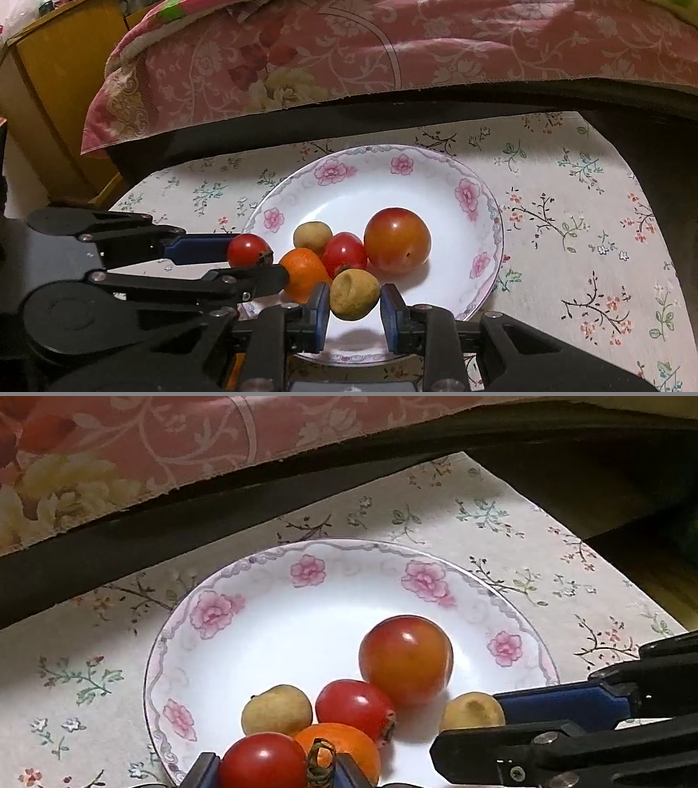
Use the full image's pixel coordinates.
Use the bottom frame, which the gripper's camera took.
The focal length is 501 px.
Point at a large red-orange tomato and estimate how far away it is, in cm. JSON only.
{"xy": [406, 659], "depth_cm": 20.4}
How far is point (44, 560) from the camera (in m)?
0.255
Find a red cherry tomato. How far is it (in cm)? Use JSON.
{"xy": [263, 772], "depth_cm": 14.4}
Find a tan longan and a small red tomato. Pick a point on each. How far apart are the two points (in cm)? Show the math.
Tan longan: pixel (274, 713), depth: about 19.6 cm
Small red tomato: pixel (354, 704), depth: about 19.4 cm
Offset in the image plane: about 3.1 cm
Depth offset = 19.6 - 19.4 = 0.2 cm
Total distance = sqrt(offset in the image plane^2 + depth offset^2) = sqrt(3.1^2 + 0.2^2) = 3.1 cm
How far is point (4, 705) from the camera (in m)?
0.234
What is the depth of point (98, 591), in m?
0.278
